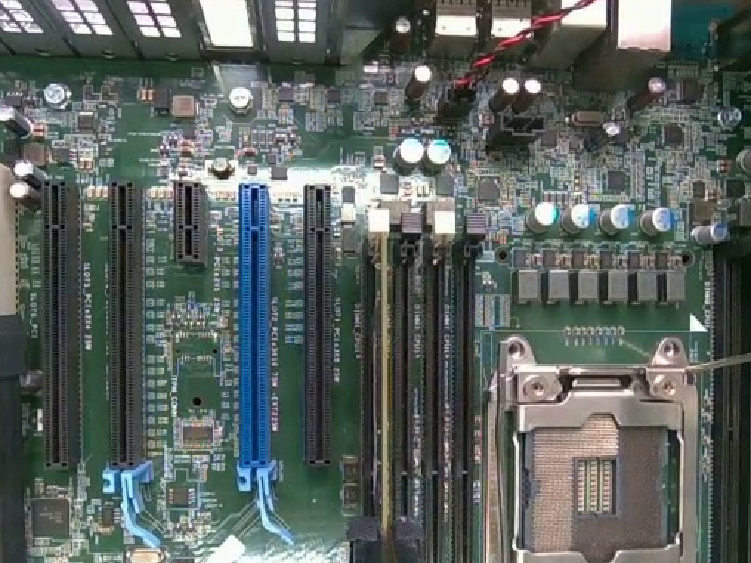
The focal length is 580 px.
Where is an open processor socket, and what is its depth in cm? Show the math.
Pixel: (596, 480)
Opposite edges: (487, 480), (697, 480)
Apparent size = 697 − 487 = 210 px
True size ≈ 7.6 cm
Depth = focal length × true size / apparent size = 580 × 7.6 / 210 = 21.0 cm
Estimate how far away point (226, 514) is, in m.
0.192
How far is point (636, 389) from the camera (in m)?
0.199
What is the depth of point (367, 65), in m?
0.195
